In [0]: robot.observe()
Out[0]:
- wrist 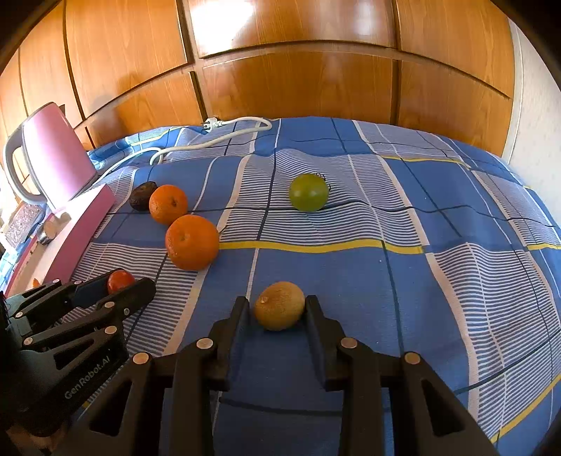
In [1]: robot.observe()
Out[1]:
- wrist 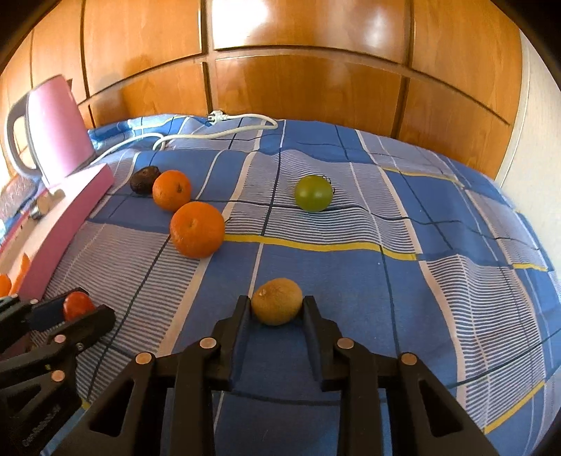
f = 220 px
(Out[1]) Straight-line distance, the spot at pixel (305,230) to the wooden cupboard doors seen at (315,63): 34.7 centimetres.
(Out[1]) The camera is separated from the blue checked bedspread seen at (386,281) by 13.5 centimetres.
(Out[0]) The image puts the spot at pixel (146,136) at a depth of 38.7 centimetres.
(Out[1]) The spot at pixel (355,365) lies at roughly 6.4 centimetres from the camera.
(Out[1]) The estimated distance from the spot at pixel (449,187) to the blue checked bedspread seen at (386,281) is 22.6 centimetres.
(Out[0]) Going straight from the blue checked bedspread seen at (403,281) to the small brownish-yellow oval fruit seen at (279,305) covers 8.3 centimetres.
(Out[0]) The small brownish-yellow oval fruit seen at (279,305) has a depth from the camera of 10.6 centimetres.
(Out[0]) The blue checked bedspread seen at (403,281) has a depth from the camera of 12.2 centimetres.
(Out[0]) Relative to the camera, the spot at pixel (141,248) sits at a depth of 17.4 centimetres.
